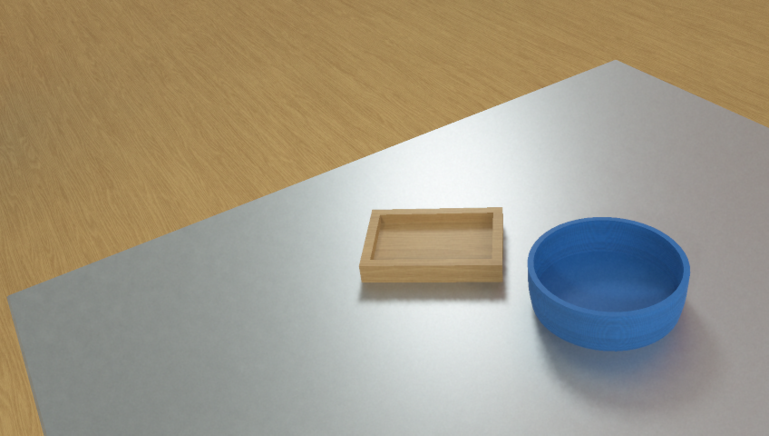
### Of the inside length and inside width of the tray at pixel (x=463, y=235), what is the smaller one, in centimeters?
5.4

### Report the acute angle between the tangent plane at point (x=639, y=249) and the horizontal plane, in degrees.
85

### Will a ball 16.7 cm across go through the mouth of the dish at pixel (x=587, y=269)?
nope

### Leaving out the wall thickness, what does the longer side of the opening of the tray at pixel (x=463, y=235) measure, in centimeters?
8.5

